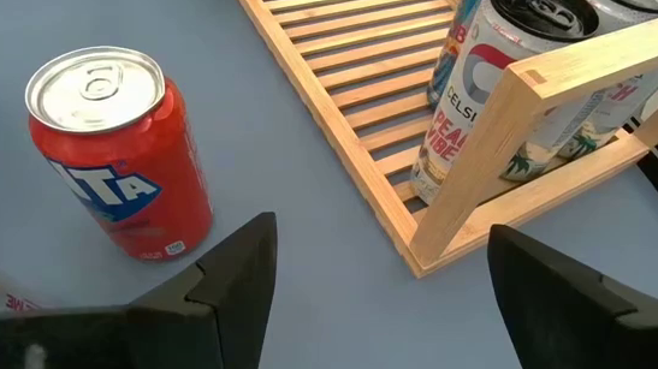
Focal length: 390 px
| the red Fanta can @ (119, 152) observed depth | 0.17 m |
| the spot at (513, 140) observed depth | 0.15 m |
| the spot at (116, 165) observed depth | 0.17 m |
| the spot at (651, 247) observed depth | 0.29 m |
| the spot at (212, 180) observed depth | 0.30 m |
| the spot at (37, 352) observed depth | 0.03 m |
